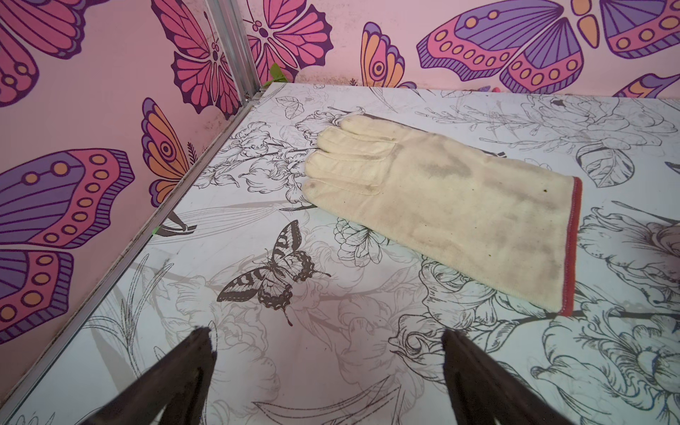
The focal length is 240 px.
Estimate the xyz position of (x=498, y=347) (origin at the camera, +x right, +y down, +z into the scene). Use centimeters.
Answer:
(11.1, 8.5, 15.5)

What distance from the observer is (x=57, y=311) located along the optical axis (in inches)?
9.30

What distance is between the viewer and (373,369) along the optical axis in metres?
0.155

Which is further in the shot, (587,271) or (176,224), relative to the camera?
(176,224)

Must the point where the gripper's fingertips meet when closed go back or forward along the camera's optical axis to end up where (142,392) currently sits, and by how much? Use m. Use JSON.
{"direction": "back", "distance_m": 0.031}

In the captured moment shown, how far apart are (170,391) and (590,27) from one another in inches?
19.33

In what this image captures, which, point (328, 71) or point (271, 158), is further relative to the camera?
point (328, 71)

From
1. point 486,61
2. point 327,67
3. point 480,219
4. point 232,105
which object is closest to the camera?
point 480,219

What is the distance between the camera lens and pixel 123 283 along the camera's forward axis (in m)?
0.210

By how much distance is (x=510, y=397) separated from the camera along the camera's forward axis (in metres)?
0.061

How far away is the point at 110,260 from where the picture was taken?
0.277 meters

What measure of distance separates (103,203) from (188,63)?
0.693 ft

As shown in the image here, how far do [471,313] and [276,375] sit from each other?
0.461 ft

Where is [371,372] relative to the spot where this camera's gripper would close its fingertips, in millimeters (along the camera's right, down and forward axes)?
(27, 49, 59)

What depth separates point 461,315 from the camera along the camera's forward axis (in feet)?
0.553

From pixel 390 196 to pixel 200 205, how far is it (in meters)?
0.198

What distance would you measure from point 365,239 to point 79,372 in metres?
0.231

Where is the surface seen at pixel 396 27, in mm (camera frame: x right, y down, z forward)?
(98, -243, 343)

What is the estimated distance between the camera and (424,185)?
0.219 meters

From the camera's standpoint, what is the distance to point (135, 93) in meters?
0.280

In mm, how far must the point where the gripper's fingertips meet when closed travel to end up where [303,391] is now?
83

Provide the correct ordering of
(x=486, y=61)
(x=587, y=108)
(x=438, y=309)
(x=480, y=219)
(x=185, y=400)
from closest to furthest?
(x=185, y=400), (x=438, y=309), (x=480, y=219), (x=587, y=108), (x=486, y=61)

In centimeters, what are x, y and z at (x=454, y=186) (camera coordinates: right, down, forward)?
(11.4, -1.9, 21.7)

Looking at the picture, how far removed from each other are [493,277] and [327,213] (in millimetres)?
143

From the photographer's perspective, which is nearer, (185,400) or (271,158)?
(185,400)

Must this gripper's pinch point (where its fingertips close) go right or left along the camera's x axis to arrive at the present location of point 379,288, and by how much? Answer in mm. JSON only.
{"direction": "right", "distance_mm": 39}

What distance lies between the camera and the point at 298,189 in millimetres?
258
